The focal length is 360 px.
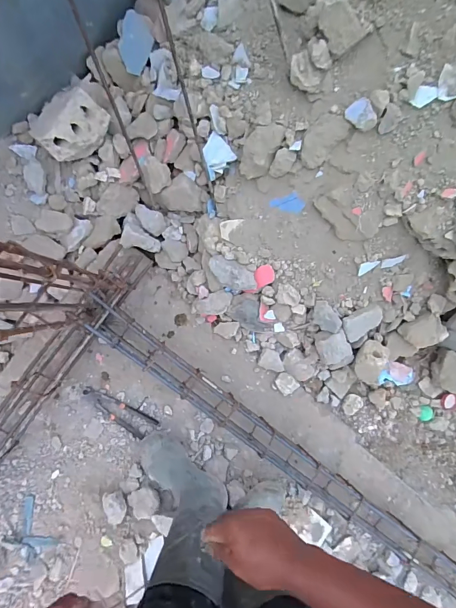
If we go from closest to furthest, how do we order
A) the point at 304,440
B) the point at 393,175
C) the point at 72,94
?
the point at 393,175 → the point at 72,94 → the point at 304,440

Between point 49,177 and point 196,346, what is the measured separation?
0.598 m

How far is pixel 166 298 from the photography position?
980 mm

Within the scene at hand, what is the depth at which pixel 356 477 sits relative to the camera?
106.0cm

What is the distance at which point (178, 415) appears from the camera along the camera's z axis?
972 millimetres

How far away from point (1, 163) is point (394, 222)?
38.54 inches

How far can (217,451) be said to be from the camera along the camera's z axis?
0.971 metres

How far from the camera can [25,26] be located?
761mm

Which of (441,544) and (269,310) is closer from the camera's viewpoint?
(269,310)

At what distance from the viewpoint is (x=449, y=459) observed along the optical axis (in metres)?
1.112

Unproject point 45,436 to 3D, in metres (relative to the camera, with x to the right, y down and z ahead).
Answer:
(-0.467, 0.342, 0.923)

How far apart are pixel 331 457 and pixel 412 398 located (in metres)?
0.312

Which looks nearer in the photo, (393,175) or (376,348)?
(393,175)

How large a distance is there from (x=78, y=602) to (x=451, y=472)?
1.114 m

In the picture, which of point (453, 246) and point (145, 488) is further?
point (145, 488)

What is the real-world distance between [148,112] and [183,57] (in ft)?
0.501

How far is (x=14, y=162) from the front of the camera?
0.936 metres

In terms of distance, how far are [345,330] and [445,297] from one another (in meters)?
0.273

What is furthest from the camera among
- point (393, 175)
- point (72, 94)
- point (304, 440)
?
point (304, 440)

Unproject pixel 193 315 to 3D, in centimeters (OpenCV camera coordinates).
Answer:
(-9.4, 3.2, 98.1)

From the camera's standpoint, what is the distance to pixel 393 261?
34.10 inches

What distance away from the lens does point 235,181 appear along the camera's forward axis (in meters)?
0.862

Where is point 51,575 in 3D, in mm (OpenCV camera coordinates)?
(-435, 671, 888)
